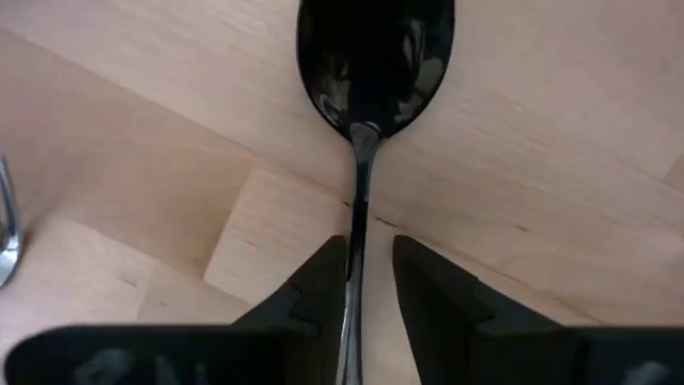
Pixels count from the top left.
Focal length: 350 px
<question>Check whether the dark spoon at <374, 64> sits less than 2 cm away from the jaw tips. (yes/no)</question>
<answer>No</answer>
